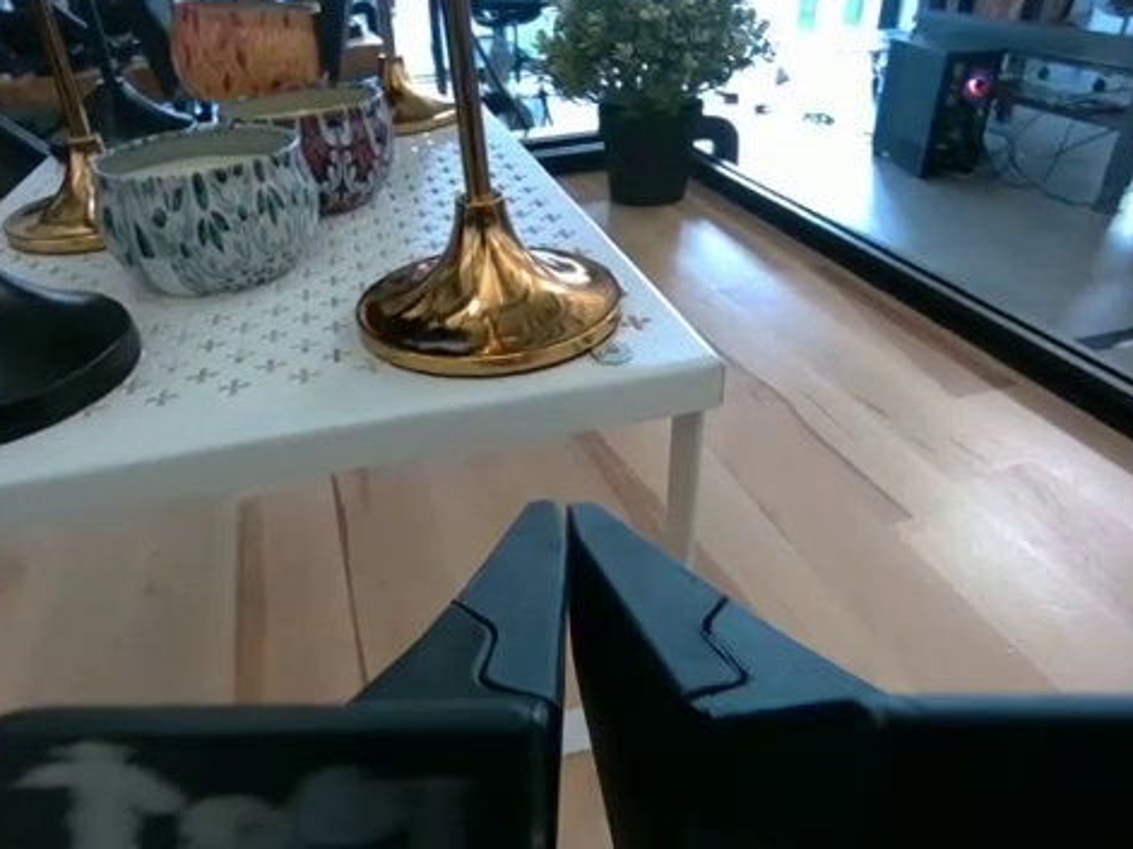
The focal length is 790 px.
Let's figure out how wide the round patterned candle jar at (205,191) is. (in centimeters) It measures about 6 centimeters.
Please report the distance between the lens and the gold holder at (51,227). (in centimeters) The depth is 26 centimeters.
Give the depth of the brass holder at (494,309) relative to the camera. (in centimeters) I'd estimate 18 centimeters.
